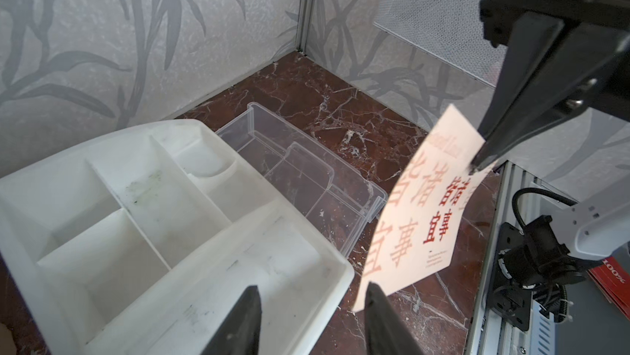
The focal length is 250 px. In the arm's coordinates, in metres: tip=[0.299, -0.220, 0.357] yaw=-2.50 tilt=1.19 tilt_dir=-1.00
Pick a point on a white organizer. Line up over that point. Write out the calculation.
White organizer: pixel (136, 229)
Going straight down, the gripper lands at: (284, 345)
Error right in the image ≈ -0.132 m
Error up in the image ≈ 0.071 m
Image right, in the arm's axes = (cos(yaw), sin(yaw)) = (cos(-2.50), sin(-2.50)) = (-0.801, -0.598)
Image up, in the arm's axes = (-sin(yaw), cos(yaw)) = (0.598, -0.801)
Move = error right · image right + error up · image up = -0.132 · (-0.801, -0.598) + 0.071 · (0.598, -0.801) = (0.148, 0.022) m
New position = tip + move = (0.299, -0.220) + (0.148, 0.022) = (0.447, -0.198) m
Distance to move = √(0.148² + 0.022²) = 0.150 m
Lined up to begin with (within 0.02 m)? 0.150 ≥ 0.02, so no
